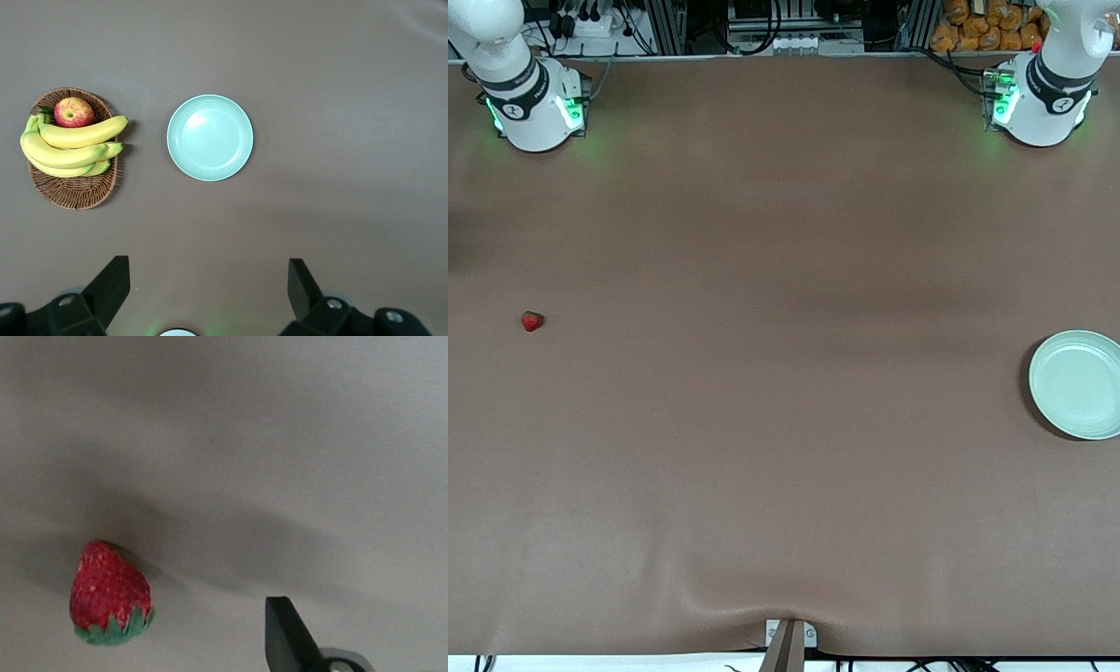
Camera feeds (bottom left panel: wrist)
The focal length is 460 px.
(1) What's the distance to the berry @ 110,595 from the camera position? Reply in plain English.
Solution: It's 16.1 cm away.
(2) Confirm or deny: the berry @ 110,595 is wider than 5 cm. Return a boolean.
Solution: False
